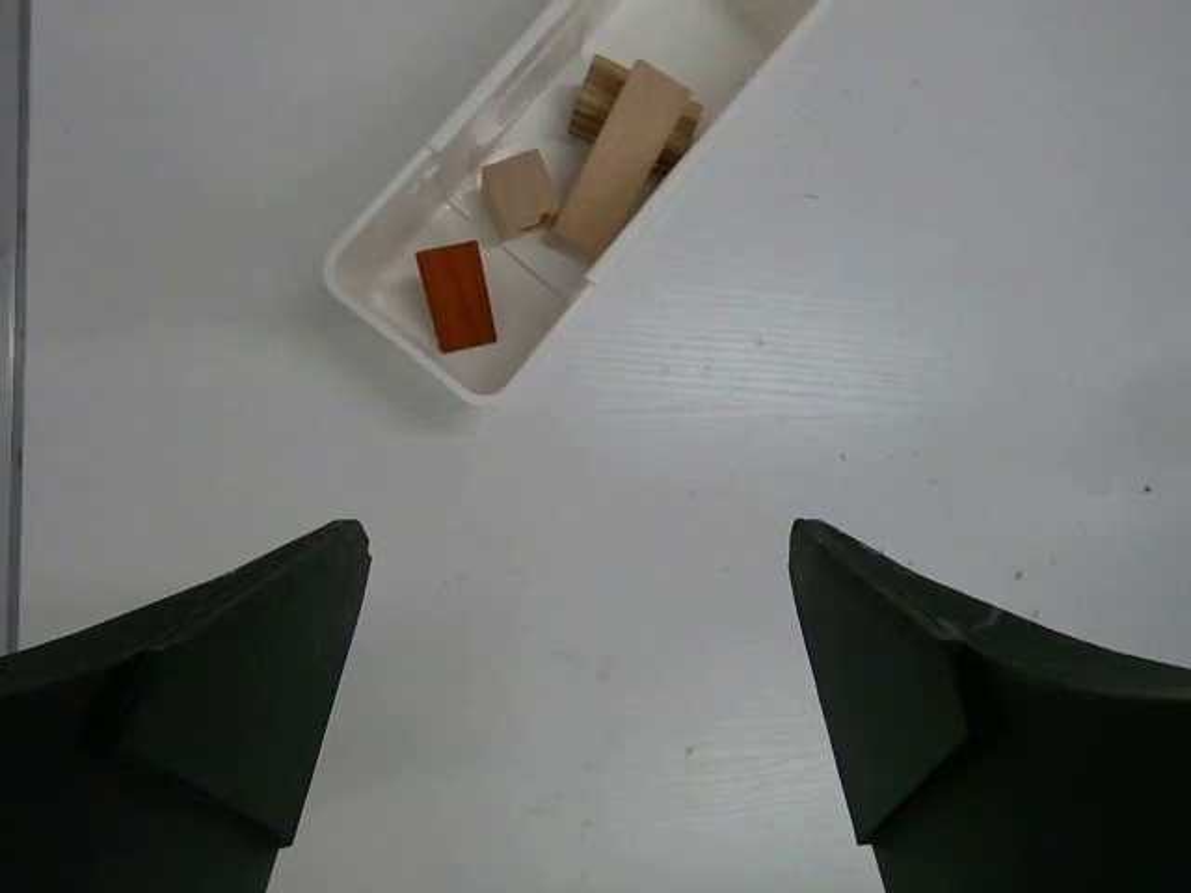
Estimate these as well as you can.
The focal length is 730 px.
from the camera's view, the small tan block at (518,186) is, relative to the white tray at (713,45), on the left.
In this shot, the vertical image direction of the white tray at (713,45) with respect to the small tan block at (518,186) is up.
